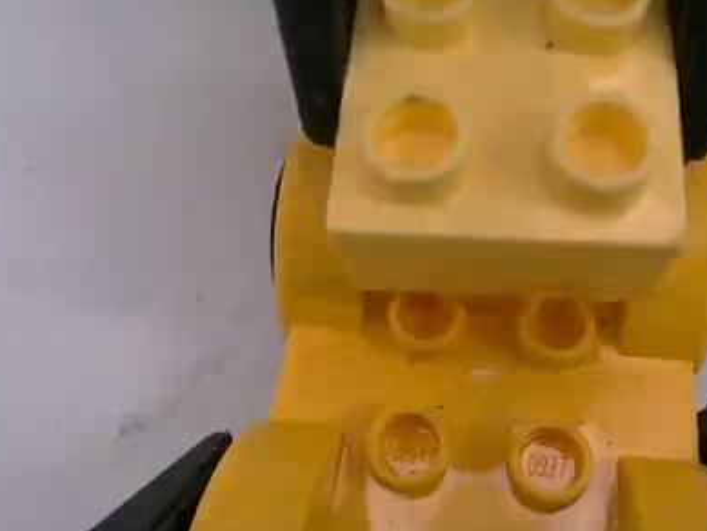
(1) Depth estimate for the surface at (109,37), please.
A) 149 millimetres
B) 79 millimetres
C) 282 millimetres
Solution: A)
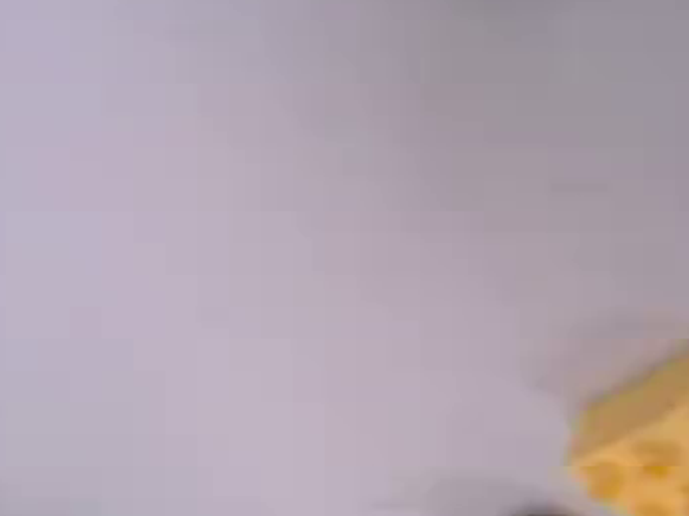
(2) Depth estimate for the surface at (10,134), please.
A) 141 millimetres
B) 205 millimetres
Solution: B)
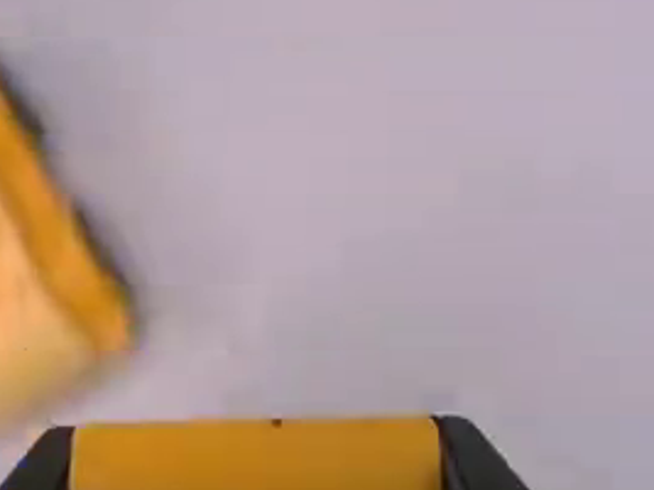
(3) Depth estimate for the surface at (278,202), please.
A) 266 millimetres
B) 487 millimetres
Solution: A)
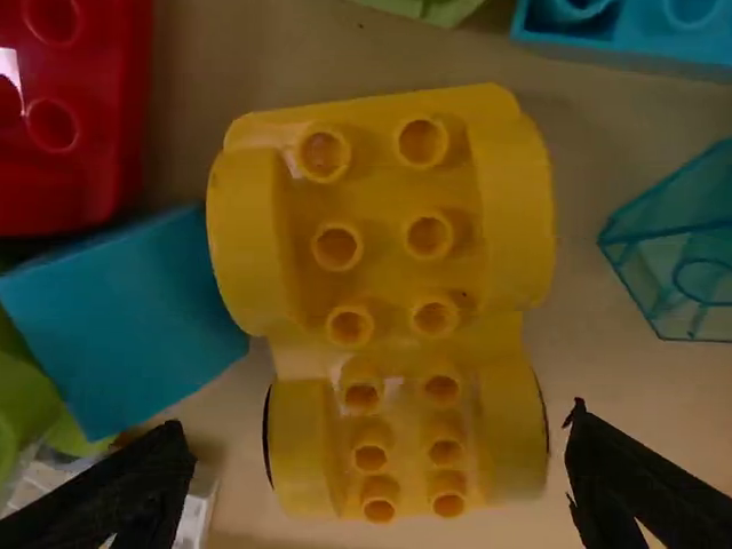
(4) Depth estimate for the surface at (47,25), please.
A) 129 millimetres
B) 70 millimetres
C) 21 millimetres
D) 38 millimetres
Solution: B)
